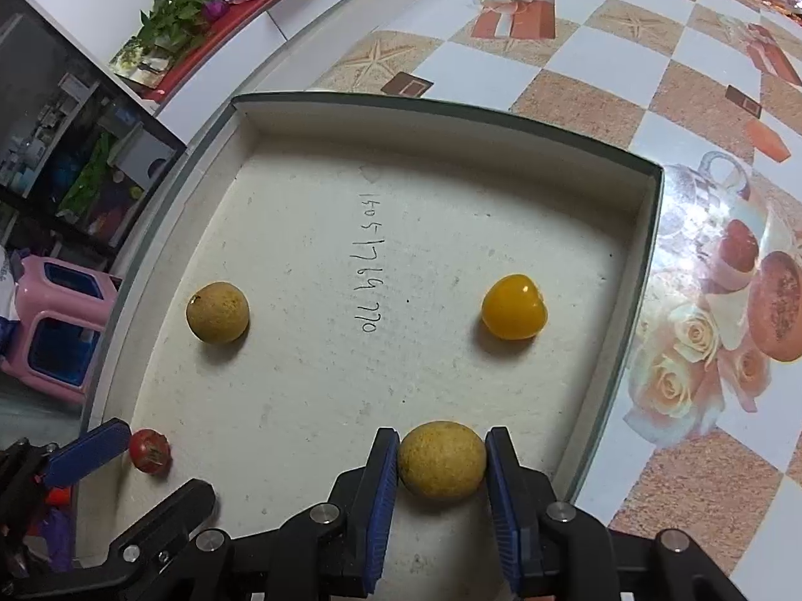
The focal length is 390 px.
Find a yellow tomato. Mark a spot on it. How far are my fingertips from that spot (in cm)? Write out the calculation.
Where the fingertips would meet: pixel (443, 449), depth: about 12.9 cm
Yellow tomato: pixel (513, 305), depth: about 11.9 cm
Forward = object depth - fingertip depth = 11.9 - 12.9 = -1.0 cm
Right of the fingertips: about 2.2 cm
Down from the fingertips: about -4.8 cm
Total distance = sqrt(forward^2 + right^2 + down^2) = sqrt((-1.0)^2 + 2.2^2 + (-4.8)^2) = 5.4 cm
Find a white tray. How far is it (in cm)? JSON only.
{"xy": [647, 210], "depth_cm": 11.2}
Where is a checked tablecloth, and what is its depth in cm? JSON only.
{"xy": [574, 67], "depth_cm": 16.4}
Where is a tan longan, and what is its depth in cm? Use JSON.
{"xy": [441, 460], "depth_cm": 10.4}
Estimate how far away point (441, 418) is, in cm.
13.2
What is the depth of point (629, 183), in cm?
11.8
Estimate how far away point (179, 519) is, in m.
0.11
